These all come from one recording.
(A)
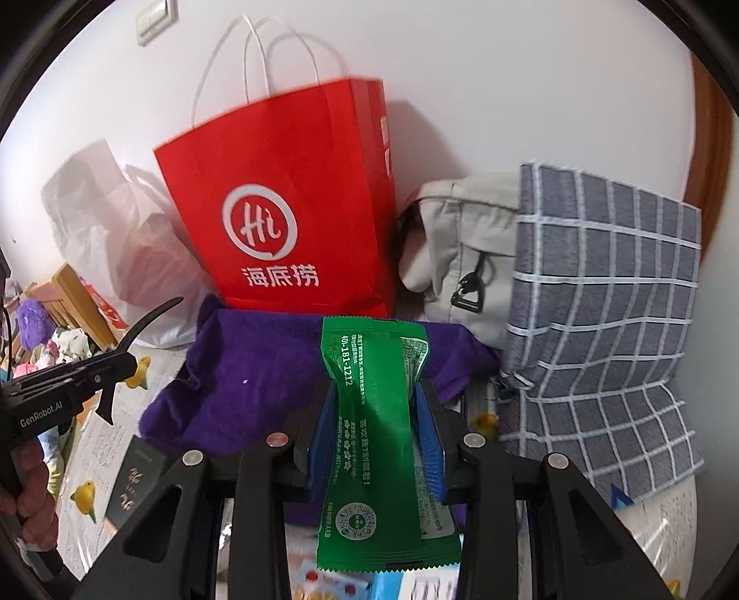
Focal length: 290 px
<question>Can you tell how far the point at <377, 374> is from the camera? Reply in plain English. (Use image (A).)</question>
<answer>The point at <377, 374> sits about 122 millimeters away.</answer>
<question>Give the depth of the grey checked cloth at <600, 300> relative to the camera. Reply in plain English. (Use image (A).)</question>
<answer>I'd say 182 millimeters.</answer>
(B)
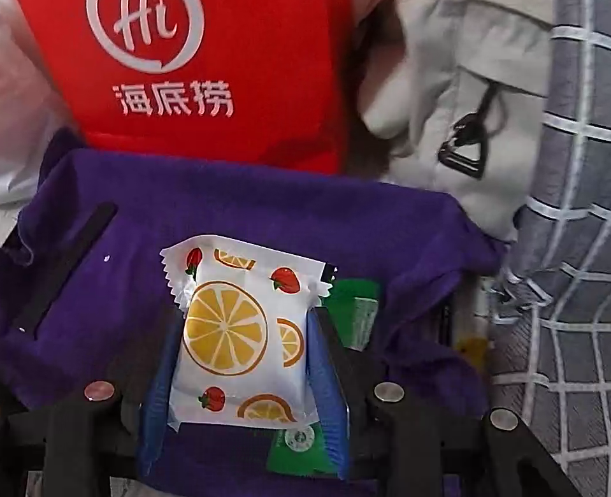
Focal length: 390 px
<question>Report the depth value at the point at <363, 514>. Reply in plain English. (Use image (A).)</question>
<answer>Close to 82 millimeters.</answer>
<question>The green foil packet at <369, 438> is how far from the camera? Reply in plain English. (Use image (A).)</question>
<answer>103 millimeters from the camera.</answer>
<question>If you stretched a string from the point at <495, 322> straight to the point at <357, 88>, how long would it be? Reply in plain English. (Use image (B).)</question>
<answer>184 millimeters</answer>
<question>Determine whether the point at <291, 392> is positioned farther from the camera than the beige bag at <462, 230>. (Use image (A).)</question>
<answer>yes</answer>
